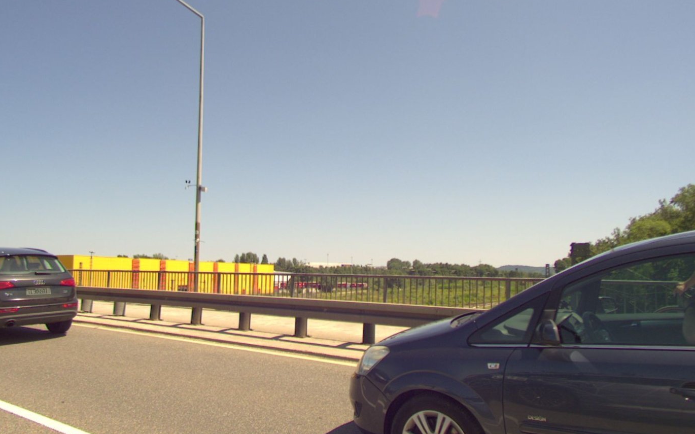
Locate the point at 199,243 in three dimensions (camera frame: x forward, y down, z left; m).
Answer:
(14.27, 0.73, 4.31)

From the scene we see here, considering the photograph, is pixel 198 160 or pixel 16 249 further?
pixel 198 160

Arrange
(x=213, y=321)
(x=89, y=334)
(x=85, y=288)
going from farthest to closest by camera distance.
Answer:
1. (x=213, y=321)
2. (x=89, y=334)
3. (x=85, y=288)

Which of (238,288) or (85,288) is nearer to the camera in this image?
(85,288)

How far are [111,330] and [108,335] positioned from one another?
0.71 metres

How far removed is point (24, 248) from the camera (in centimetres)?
858

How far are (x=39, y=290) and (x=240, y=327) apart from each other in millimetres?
3434

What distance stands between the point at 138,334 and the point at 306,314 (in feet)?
11.9

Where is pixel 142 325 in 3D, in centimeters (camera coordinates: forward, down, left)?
(985, 215, 418)

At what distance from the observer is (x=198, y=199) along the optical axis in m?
14.4

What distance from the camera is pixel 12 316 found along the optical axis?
23.7 ft

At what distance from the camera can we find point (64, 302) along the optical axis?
7.90m

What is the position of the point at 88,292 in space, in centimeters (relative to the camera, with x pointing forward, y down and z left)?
(827, 127, 448)

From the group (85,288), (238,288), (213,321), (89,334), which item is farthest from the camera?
(238,288)

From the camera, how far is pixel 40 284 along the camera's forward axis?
7422 mm

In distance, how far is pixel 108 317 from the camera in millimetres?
11381

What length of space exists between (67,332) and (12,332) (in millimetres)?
1348

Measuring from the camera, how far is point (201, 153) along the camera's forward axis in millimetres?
14567

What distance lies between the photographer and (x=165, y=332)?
9.09 metres

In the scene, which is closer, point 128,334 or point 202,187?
point 128,334

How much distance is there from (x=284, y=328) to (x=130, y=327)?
10.3 ft

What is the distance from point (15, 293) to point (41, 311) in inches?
18.5

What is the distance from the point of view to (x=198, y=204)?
46.9 feet
